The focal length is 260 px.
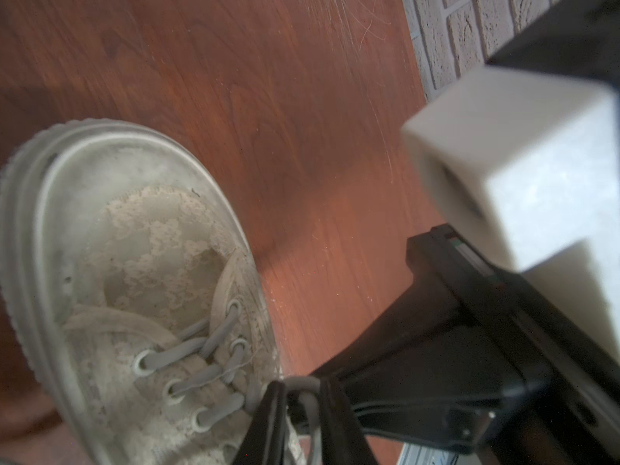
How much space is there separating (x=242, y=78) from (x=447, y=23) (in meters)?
0.474

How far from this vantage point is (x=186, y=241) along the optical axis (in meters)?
0.112

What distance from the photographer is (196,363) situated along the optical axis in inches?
3.93

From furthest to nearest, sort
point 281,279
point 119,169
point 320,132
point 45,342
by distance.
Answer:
point 320,132, point 281,279, point 119,169, point 45,342

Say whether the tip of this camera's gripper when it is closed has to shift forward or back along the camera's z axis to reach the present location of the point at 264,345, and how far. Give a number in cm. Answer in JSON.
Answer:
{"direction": "forward", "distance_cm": 2.9}

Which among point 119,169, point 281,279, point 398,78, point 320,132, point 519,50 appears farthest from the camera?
point 398,78

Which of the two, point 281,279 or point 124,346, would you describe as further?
point 281,279

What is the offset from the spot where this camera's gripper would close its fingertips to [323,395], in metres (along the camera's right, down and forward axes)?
(0.006, -0.004, -0.012)

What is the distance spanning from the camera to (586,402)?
0.232ft

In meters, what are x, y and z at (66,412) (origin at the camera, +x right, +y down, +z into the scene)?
(-0.074, 0.051, 0.076)

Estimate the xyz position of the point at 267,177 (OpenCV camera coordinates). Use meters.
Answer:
(-0.034, -0.040, 0.205)

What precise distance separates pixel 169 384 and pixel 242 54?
210 millimetres

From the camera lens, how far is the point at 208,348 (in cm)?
10.3

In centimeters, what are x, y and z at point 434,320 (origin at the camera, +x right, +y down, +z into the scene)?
(4.6, 3.1, 9.7)

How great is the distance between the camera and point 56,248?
0.264 ft

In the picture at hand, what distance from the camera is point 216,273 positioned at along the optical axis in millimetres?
117

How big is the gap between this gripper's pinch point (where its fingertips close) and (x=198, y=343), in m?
0.045

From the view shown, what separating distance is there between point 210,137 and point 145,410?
146 millimetres

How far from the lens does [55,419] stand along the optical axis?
10.7 cm

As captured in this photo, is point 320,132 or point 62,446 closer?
point 62,446

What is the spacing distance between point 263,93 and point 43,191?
0.549 ft

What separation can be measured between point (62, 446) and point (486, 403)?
0.552 ft

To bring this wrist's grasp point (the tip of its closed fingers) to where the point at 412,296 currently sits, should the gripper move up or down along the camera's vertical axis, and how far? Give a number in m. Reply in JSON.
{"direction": "up", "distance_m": 0.029}

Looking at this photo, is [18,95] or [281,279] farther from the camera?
[281,279]

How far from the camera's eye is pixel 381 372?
9.5 cm

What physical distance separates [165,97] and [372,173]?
0.235 metres

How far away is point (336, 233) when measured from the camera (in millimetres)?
259
